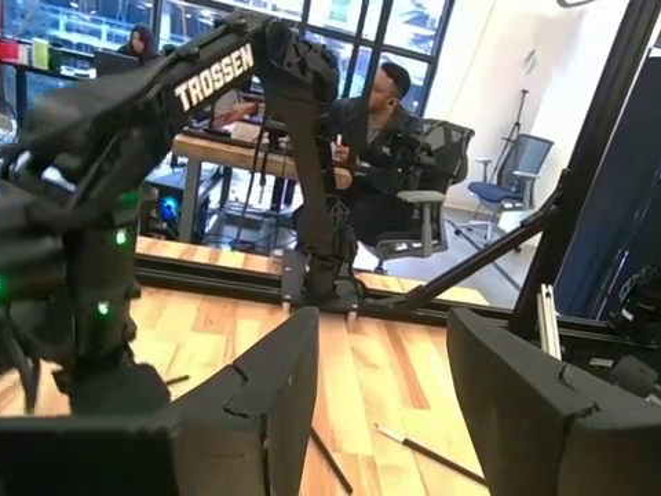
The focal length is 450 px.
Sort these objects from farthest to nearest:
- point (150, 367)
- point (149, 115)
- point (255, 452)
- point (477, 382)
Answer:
point (150, 367) → point (149, 115) → point (477, 382) → point (255, 452)

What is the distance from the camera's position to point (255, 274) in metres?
0.75

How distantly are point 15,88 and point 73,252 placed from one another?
14.233ft

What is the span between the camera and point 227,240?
2.65 metres

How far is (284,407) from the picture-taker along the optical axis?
7.0cm

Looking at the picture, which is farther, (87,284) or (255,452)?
(87,284)

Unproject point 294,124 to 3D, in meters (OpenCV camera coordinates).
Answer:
(-0.041, -0.141, 0.514)

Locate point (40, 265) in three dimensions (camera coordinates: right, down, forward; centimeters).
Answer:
(-17.6, 1.1, 27.6)

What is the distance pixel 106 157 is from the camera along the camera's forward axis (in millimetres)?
284

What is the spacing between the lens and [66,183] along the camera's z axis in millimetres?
284

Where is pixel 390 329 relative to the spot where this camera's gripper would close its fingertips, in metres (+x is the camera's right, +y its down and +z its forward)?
(0.082, 0.110, 0.597)

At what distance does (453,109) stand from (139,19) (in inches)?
113.68

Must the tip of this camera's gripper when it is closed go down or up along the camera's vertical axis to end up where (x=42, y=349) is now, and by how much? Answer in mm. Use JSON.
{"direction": "down", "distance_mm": 51}

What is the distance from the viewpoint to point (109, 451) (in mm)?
36

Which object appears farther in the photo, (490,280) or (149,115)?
(490,280)

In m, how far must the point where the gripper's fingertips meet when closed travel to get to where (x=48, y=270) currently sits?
0.26

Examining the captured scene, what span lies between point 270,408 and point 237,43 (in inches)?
14.67

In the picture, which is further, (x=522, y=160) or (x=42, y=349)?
(x=522, y=160)

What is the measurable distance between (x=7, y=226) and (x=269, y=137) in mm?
1709

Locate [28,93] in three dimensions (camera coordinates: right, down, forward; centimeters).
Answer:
(-247.4, -127.0, 372.3)

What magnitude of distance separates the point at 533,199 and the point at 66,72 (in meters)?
4.00

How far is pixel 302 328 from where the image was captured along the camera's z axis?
0.09m

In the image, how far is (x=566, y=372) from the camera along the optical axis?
0.07 metres

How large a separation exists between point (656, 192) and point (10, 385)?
2.85 m

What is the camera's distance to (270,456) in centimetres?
6.3

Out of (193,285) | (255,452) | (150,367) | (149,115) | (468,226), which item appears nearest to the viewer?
(255,452)

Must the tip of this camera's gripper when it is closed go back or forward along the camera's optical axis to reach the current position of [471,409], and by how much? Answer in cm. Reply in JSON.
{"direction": "back", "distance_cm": 1.9}
